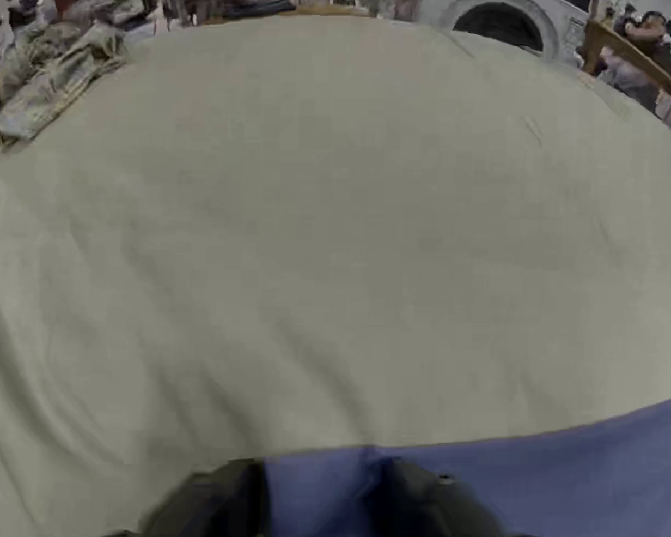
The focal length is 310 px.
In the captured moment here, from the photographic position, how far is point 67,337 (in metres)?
0.113

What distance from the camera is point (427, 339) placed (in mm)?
121

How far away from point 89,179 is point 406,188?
0.725 feet

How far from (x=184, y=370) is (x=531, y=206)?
212mm

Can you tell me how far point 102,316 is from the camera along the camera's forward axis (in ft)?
0.393

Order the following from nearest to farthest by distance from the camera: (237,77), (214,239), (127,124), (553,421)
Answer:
(553,421), (214,239), (127,124), (237,77)

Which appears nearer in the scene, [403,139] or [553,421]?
[553,421]

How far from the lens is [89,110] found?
0.260 metres

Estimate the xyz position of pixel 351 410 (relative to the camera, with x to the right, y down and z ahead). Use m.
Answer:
(0.006, 0.051, 0.104)

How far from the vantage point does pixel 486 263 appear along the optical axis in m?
0.145

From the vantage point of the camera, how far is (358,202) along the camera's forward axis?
162mm

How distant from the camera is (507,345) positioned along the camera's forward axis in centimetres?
12.1

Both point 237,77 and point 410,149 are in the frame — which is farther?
point 237,77

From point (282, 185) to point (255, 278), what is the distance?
2.40 inches

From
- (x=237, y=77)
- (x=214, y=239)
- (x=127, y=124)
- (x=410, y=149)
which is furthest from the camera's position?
(x=237, y=77)

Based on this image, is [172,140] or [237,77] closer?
[172,140]

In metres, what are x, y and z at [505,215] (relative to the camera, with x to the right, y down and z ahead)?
(0.099, -0.034, 0.165)

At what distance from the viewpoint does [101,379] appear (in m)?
0.104

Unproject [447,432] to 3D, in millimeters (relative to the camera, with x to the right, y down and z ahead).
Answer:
(43, 60, 100)

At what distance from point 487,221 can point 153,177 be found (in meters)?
0.202

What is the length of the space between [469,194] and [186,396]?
18.0 cm

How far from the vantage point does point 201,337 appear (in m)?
0.117

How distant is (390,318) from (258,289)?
57 mm
